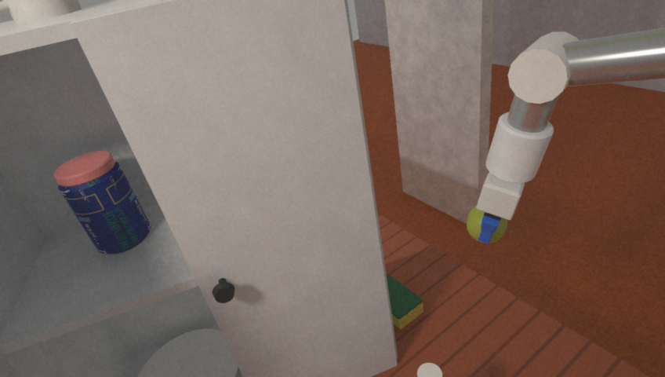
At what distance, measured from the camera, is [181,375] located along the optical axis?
778mm

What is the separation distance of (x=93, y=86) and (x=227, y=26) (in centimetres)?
32.4

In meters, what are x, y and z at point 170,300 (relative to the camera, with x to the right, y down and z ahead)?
(-0.324, 0.223, 0.814)

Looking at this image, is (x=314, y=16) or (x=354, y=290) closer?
(x=314, y=16)

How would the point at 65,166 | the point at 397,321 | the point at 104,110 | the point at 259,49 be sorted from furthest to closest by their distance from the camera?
the point at 397,321 → the point at 104,110 → the point at 65,166 → the point at 259,49

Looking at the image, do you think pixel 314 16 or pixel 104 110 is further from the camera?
pixel 104 110

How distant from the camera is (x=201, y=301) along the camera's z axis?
83.9 cm

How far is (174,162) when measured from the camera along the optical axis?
0.43 metres

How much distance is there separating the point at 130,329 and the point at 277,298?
0.43 metres

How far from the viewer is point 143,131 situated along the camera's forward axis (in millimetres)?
409

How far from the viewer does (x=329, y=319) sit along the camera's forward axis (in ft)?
2.04

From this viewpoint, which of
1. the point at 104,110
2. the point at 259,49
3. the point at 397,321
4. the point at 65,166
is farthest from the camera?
the point at 397,321

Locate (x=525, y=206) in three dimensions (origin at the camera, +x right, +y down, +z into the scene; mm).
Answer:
(979, 94, 2069)

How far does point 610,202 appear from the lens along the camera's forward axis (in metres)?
1.99

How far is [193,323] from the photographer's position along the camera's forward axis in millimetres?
860

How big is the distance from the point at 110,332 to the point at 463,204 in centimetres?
161.7

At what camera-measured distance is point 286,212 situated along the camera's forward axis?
19.98 inches

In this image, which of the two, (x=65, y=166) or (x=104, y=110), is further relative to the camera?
(x=104, y=110)

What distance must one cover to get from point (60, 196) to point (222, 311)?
34.2cm

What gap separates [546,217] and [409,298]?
4.784 ft

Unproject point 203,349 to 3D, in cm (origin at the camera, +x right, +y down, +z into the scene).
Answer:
(-26.0, 32.3, 82.0)

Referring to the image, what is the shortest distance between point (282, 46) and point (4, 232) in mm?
486

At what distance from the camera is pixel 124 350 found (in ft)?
2.71
